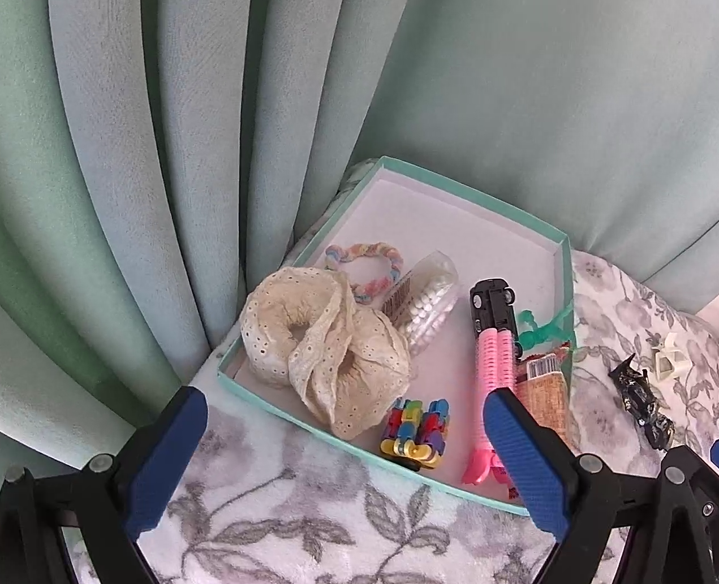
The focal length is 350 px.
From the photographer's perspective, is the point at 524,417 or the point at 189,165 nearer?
the point at 524,417

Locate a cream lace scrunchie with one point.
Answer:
[321, 351]

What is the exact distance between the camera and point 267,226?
250 millimetres

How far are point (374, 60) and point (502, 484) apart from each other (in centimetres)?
31.8

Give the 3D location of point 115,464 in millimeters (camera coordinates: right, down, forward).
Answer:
(-57, 41, 60)

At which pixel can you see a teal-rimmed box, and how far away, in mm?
[226, 366], 208 mm

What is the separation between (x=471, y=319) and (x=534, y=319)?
0.068 metres

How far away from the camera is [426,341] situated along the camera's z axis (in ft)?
0.714

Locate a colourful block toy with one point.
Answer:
[414,427]

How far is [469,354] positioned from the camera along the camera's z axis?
0.863 ft

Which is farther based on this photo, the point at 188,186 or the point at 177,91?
the point at 188,186

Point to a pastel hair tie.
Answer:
(364, 267)

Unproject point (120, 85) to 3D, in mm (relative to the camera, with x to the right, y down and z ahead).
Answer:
(-89, -79, 91)

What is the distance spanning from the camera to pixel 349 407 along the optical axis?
8.25 inches

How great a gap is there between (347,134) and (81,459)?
0.306 metres

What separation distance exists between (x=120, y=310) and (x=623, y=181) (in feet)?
1.539

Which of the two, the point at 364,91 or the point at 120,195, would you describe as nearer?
the point at 120,195

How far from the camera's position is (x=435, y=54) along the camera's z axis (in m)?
0.276

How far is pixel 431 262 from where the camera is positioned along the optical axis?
25.4 cm

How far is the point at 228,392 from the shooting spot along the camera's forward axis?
0.218 metres

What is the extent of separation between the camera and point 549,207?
0.355m
